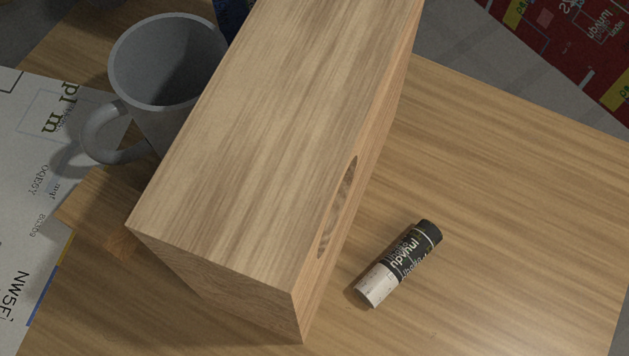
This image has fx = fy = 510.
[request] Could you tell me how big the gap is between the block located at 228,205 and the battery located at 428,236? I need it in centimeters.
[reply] Approx. 1.6 cm.
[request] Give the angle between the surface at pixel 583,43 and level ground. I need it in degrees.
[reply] Approx. 90°.
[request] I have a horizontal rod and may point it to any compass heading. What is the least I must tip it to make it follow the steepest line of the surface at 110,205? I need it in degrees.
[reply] Approx. 0°.
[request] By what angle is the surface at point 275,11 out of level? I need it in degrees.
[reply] Approx. 0°.
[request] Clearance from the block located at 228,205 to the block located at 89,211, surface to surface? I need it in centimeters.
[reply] Approx. 5.7 cm.
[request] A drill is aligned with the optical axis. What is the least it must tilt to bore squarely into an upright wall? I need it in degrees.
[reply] Approx. 66°.
